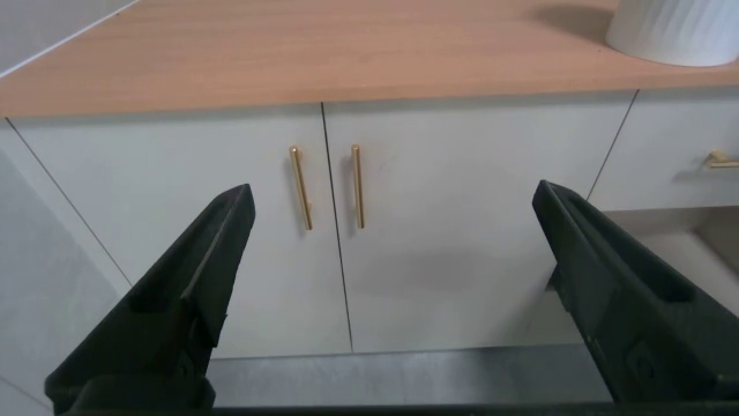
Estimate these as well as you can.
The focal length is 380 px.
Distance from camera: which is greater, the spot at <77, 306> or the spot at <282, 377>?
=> spot at <282, 377>
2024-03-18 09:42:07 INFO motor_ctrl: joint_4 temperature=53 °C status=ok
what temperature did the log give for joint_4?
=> the log gave 53 °C for joint_4.
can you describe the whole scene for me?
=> a black gripper is pointed at a row of white cabinets with brass-coloured handles. a light wood countertop runs along the top with a white ridged container at the right, and the floor below is grey. at the right edge there's a white drawer front with an open space below it.
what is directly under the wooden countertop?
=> white cabinets
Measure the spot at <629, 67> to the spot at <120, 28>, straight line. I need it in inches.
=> 30.9
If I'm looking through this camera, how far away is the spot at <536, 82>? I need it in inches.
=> 17.1
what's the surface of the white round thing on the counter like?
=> it has vertical ridges running around its side.
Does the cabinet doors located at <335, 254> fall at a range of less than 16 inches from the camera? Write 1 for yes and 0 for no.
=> 0
